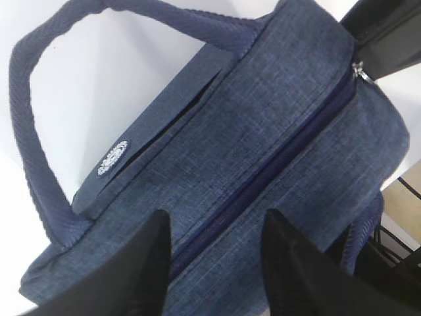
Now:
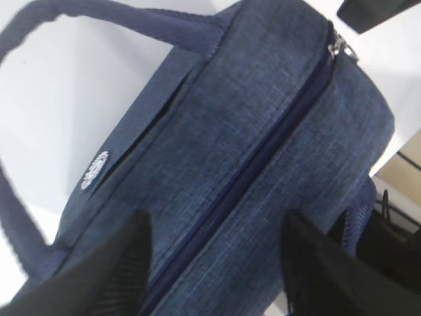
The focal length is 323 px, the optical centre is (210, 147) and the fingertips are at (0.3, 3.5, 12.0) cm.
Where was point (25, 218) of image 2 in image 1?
[55, 188]
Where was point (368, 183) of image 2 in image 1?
[378, 196]
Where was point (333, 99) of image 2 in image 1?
[356, 111]
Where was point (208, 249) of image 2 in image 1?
[220, 242]
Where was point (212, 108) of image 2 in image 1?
[239, 104]
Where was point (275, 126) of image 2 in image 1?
[298, 131]
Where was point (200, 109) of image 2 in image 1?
[228, 104]
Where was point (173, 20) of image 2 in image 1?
[211, 20]
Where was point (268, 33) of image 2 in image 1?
[298, 40]
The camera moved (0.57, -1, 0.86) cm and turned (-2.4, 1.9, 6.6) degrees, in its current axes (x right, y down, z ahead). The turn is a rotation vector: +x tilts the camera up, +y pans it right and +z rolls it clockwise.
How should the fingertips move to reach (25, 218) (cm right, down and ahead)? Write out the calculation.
Match in image 1: (55, 188)
Lens distortion: small
Corrected for the turn = (55, 188) rotated by (2.4, -1.9, -6.6) degrees = (48, 193)
Disparity in y = 193 - 218 = -25 px
Pixels from centre = 193 - 147 = 46 px
Depth = (focal length · move down - pixels from centre · move ahead) / disparity = (323 · (-1) - 46 · 0.86) / (-25) = (-323 - 39.56) / (-25) = -362.56 / (-25) = 14.5 cm
Right of the camera = (x - centre x) · depth / focal length = (25 - 210) · 14.5 / 323 = -8.3 cm
Down from the camera = (y - centre y) · depth / focal length = (218 - 147) · 14.5 / 323 = 3.2 cm
From the fingertips = (right, down, depth) - fingertips = (-8.3, 3.2, 14.5) - (0.3, 3.5, 12.0) = (-8.6, -0.3, 2.5) cm
Between the fingers? no
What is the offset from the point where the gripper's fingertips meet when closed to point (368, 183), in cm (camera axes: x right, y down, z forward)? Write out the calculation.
Match in image 1: (378, 196)
Lens distortion: small
Corrected for the turn = (378, 196) rotated by (2.4, -1.9, -6.6) degrees = (368, 163)
Disparity in y = 163 - 183 = -20 px
Pixels from centre = 163 - 147 = 16 px
Depth = (focal length · move down - pixels from centre · move ahead) / disparity = (323 · (-1) - 16 · 0.86) / (-20) = (-323 - 13.76) / (-20) = -336.76 / (-20) = 16.8 cm
Right of the camera = (x - centre x) · depth / focal length = (368 - 210) · 16.8 / 323 = 8.2 cm
Down from the camera = (y - centre y) · depth / focal length = (183 - 147) · 16.8 / 323 = 1.9 cm
From the fingertips = (right, down, depth) - fingertips = (8.2, 1.9, 16.8) - (0.3, 3.5, 12.0) = (7.9, -1.6, 4.8) cm
Between the fingers? no
